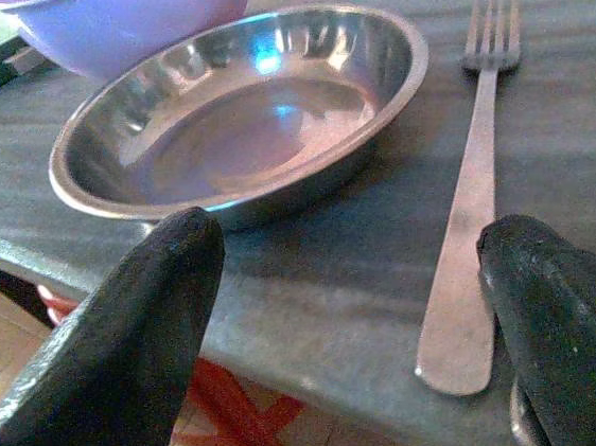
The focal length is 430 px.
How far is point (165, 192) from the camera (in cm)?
17.7
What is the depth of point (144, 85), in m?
0.21
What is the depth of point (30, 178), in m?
0.23
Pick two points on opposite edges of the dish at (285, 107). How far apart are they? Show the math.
Actual span ≈ 13.3 cm
Opposite edges: (57, 196), (429, 51)
Span in the image = √((429 − 57)² + (196 − 51)²) = 399 px
